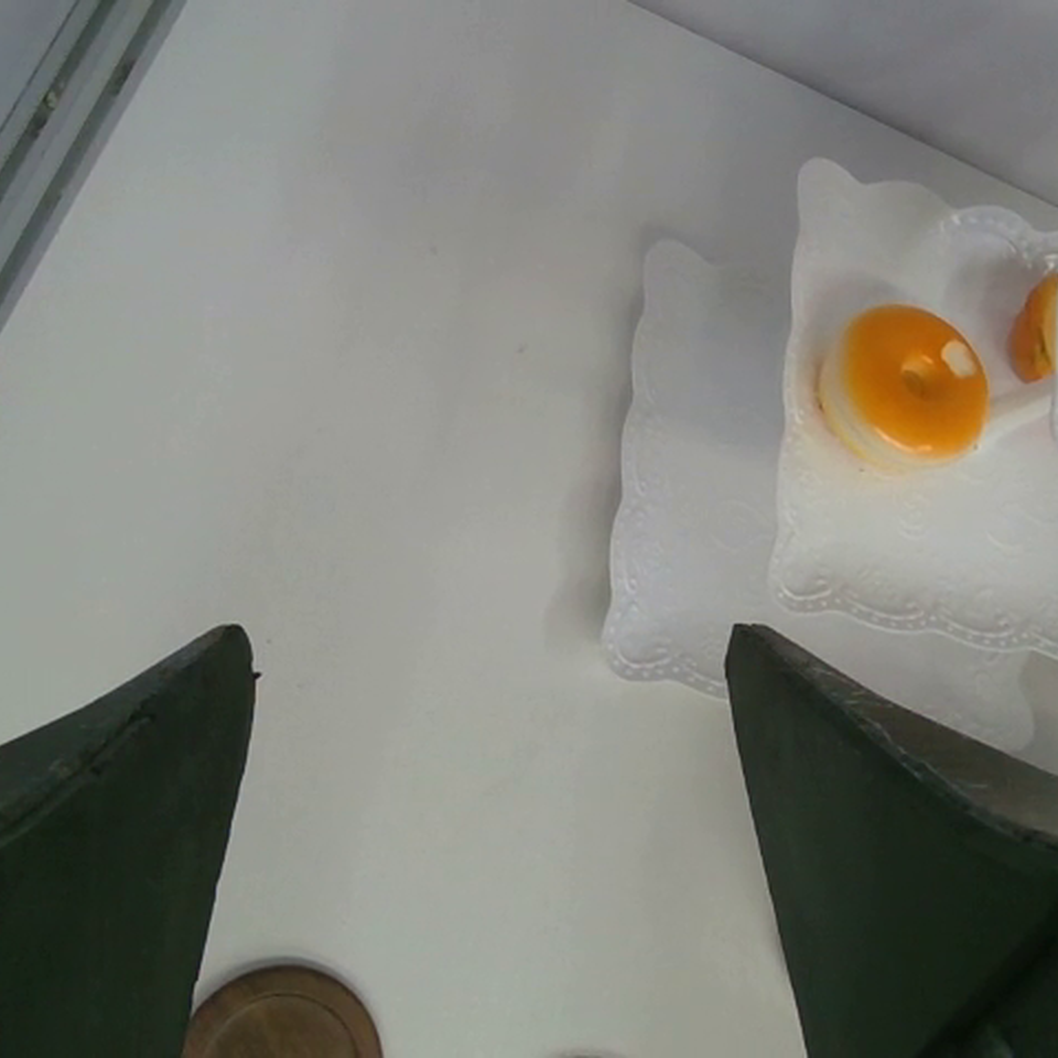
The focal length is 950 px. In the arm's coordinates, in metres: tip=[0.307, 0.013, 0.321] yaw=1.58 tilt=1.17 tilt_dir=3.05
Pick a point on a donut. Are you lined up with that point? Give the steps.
Donut: pixel (902, 384)
Going straight down, the gripper lands at: (348, 751)
Offset right in the image ≈ 0.196 m
Offset up in the image ≈ 0.131 m
Image right, in the arm's axes = (cos(yaw), sin(yaw)) = (cos(1.58), sin(1.58)) = (-0.009, 1.000)
Image up, in the arm's axes = (-sin(yaw), cos(yaw)) = (-1.000, -0.009)
Move = offset right * image right + offset up * image up = 0.196 * (-0.009, 1.000) + 0.131 * (-1.000, -0.009) = (-0.133, 0.195) m
Target = tip + move = (0.307, 0.013) + (-0.133, 0.195) = (0.174, 0.208) m
Distance to move = sqrt((-0.133)^2 + 0.195^2) = 0.236 m
Lined up (within 0.02 m)? 0.236 >= 0.02, so no
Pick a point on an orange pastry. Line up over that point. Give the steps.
Orange pastry: pixel (1023, 362)
Going straight down, the gripper lands at: (348, 751)
Offset right in the image ≈ 0.262 m
Offset up in the image ≈ 0.152 m
Image right, in the arm's axes = (cos(yaw), sin(yaw)) = (cos(1.58), sin(1.58)) = (-0.009, 1.000)
Image up, in the arm's axes = (-sin(yaw), cos(yaw)) = (-1.000, -0.009)
Move = offset right * image right + offset up * image up = 0.262 * (-0.009, 1.000) + 0.152 * (-1.000, -0.009) = (-0.154, 0.261) m
Target = tip + move = (0.307, 0.013) + (-0.154, 0.261) = (0.153, 0.274) m
Distance to move = sqrt((-0.154)^2 + 0.261^2) = 0.303 m
Lined up to begin with (within 0.02 m)? 0.303 >= 0.02, so no
